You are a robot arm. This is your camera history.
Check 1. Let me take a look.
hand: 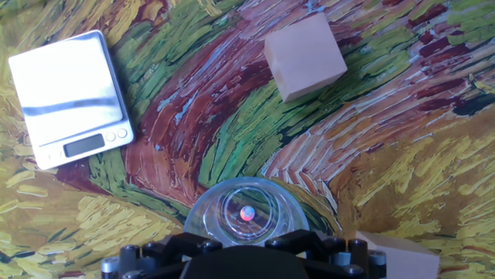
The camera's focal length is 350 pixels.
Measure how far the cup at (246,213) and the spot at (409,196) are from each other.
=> Close to 17.2 centimeters.
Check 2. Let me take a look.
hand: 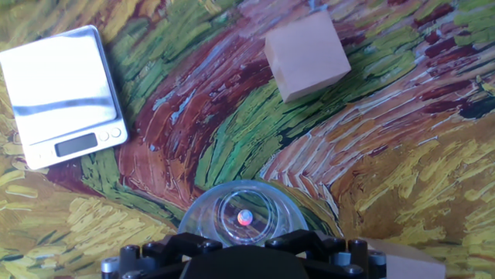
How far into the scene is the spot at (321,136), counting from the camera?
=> That's 36.1 centimeters.
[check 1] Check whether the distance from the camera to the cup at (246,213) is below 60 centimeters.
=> Yes
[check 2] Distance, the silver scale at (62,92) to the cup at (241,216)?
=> Just about 21.9 centimeters.
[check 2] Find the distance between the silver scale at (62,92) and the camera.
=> Its depth is about 35.4 centimeters.
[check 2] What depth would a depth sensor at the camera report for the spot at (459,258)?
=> I'd estimate 35.4 centimeters.
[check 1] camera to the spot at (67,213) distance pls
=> Estimated at 37.4 centimeters.
